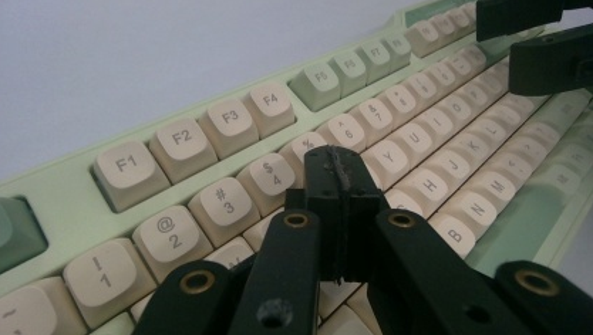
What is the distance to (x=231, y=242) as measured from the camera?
0.315ft

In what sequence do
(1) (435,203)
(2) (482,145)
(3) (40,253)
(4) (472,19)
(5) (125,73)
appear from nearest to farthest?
(3) (40,253) < (1) (435,203) < (2) (482,145) < (5) (125,73) < (4) (472,19)

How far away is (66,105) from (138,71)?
4.0 cm

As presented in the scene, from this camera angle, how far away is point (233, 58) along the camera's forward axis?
0.191 meters

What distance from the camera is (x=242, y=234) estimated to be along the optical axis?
0.329 feet

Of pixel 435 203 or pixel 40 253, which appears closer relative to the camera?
pixel 40 253

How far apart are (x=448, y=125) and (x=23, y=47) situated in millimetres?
223

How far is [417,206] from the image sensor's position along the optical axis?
0.384ft

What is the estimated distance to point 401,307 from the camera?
0.063 metres

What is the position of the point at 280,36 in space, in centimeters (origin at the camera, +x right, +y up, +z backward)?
(-1.1, 9.1, -21.3)

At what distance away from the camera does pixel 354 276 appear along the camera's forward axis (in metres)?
0.079

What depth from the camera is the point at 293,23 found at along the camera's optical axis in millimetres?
225

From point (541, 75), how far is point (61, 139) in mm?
206

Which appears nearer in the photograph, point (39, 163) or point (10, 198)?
point (10, 198)

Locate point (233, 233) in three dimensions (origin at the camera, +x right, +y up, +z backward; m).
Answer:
(-0.020, -0.021, -0.098)

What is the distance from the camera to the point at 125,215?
0.096 m

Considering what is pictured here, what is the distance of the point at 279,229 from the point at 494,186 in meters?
0.109

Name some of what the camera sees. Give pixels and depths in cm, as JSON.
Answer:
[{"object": "keyboard", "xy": [438, 112], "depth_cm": 14.8}]
